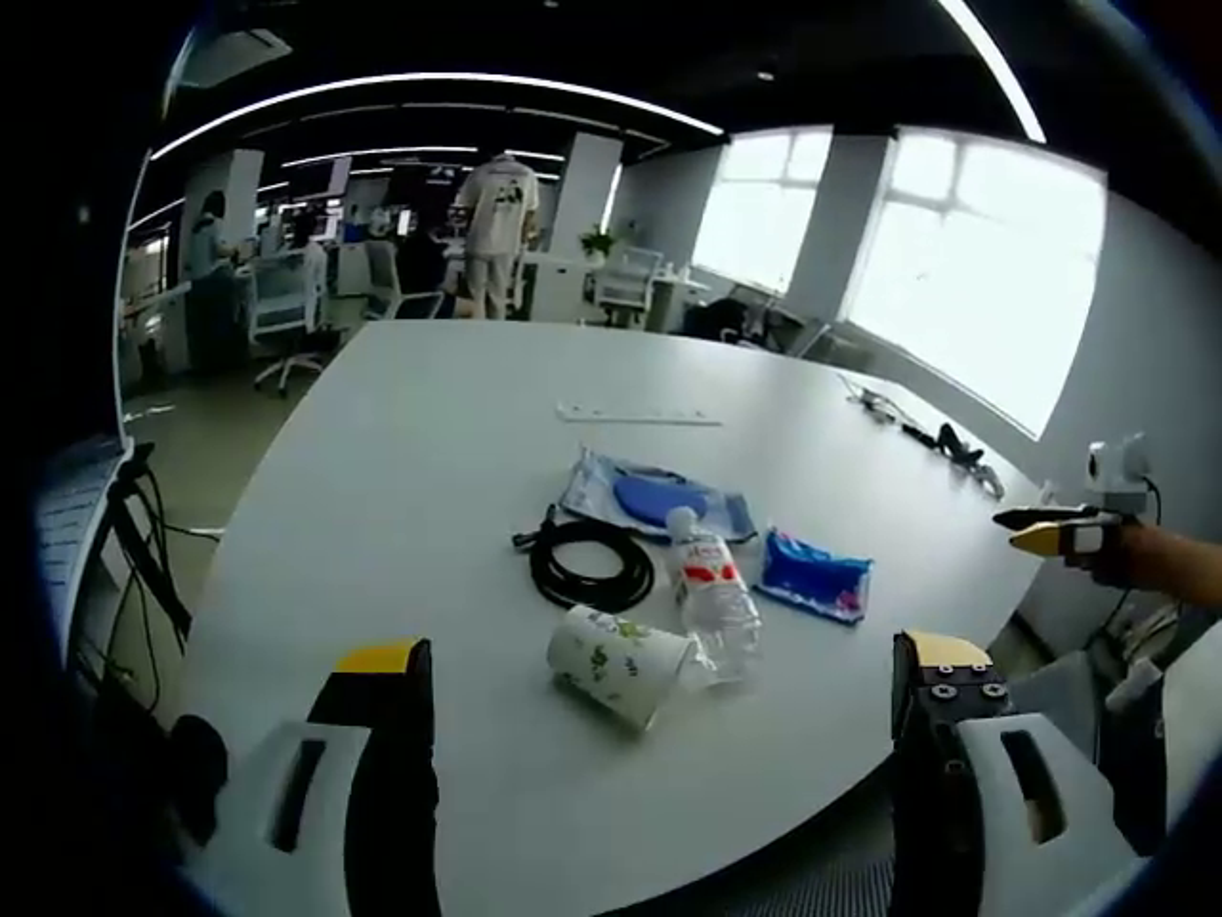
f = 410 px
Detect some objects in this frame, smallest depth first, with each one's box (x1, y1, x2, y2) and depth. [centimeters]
- floral paper cup: [548, 606, 691, 732], 22.8 cm
- clear plastic bottle: [666, 506, 762, 682], 29.4 cm
- black coiled cable: [512, 504, 655, 613], 34.4 cm
- blue tissue pack: [754, 527, 873, 625], 40.0 cm
- blue and white packet: [558, 447, 758, 543], 45.7 cm
- white ruler: [556, 403, 722, 426], 62.1 cm
- white office chair: [365, 241, 445, 319], 180.9 cm
- white office chair: [594, 246, 663, 327], 318.6 cm
- green potted plant: [579, 227, 615, 267], 323.5 cm

